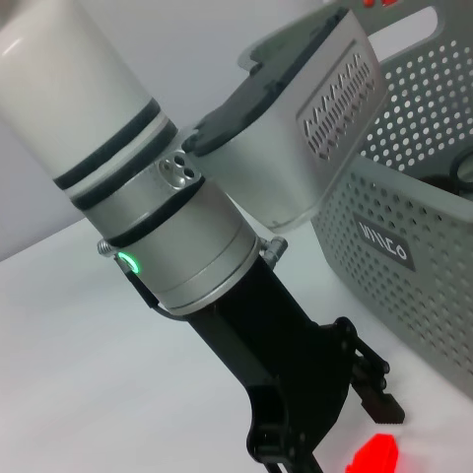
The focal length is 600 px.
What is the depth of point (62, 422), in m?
0.487
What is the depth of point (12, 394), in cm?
54.8
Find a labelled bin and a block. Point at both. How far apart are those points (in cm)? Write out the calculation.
Labelled bin: at (437, 197), depth ≈ 26.2 cm
Block: at (374, 455), depth ≈ 33.6 cm
Offset across the image ≈ 13.9 cm
Depth offset = 33.6 - 26.2 = 7.4 cm
Total distance = √(offset across the image² + depth offset²) = √(13.9² + 7.4²) = 15.7 cm
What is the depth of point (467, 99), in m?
0.524
